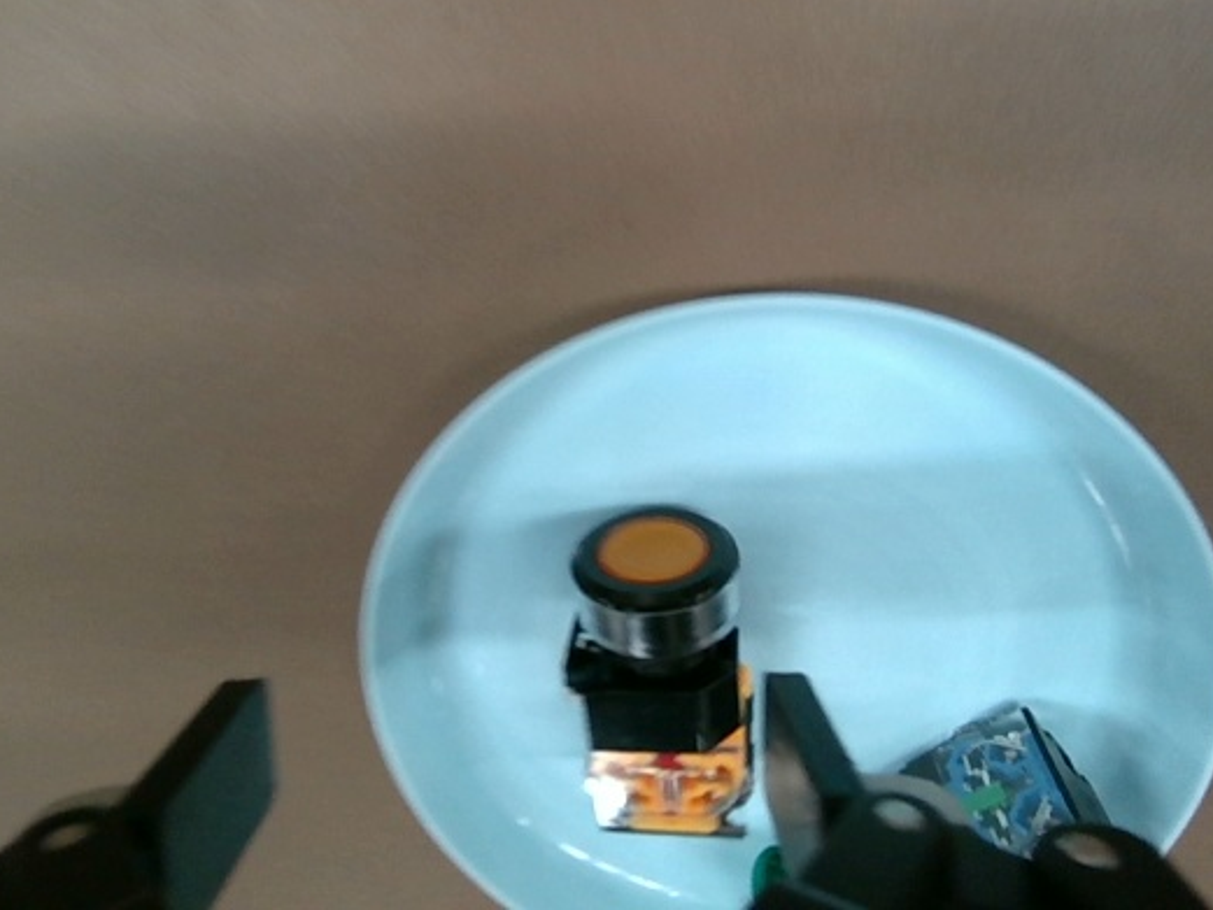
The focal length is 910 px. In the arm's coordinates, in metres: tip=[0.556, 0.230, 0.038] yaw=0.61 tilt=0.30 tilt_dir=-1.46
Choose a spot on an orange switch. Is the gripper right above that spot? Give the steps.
Orange switch: at (657, 690)
Where the gripper would land: (562, 561)
Gap right in the picture ≈ 0.023 m
Gap up in the picture ≈ -0.010 m
Picture right, in the arm's axes = (cos(yaw), sin(yaw)) = (cos(0.61), sin(0.61)) = (0.820, 0.573)
Picture up, in the arm's axes = (-sin(yaw), cos(yaw)) = (-0.573, 0.820)
Move = gap right × picture right + gap up × picture up = 0.023 × (0.820, 0.573) + (-0.010) × (-0.573, 0.820) = (0.025, 0.005) m
Goal = tip + move = (0.556, 0.230) + (0.025, 0.005) = (0.581, 0.235) m
Distance to move = √(0.025² + 0.005²) = 0.025 m
Lined up (within 0.02 m)? 0.025 ≥ 0.02, so no
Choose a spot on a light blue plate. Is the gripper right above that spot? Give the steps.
Light blue plate: at (871, 471)
Where the gripper would land: (562, 561)
Gap right in the picture ≈ 0.066 m
Gap up in the picture ≈ 0.026 m
Picture right, in the arm's axes = (cos(yaw), sin(yaw)) = (cos(0.61), sin(0.61)) = (0.820, 0.573)
Picture up, in the arm's axes = (-sin(yaw), cos(yaw)) = (-0.573, 0.820)
Move = gap right × picture right + gap up × picture up = 0.066 × (0.820, 0.573) + 0.026 × (-0.573, 0.820) = (0.039, 0.059) m
Goal = tip + move = (0.556, 0.230) + (0.039, 0.059) = (0.595, 0.289) m
Distance to move = √(0.039² + 0.059²) = 0.071 m
Lined up (within 0.02 m)? 0.071 ≥ 0.02, so no
